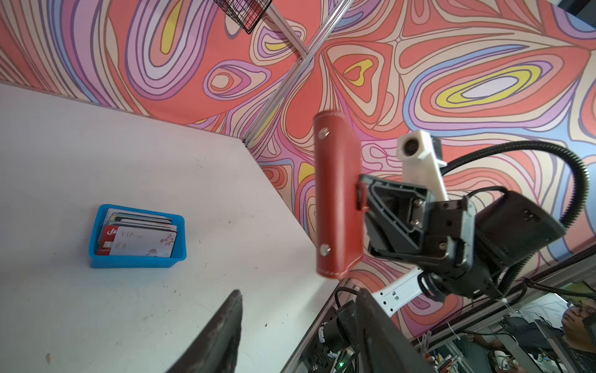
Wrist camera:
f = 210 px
(1) Which of left or right would make the claim 'the credit cards at (x=138, y=240) isn't on the gripper's ___' the truth, judging by the camera view?
Solution: right
(2) If the credit cards at (x=138, y=240) is the target, is a leftward correction in the camera view the wrong move?
Solution: no
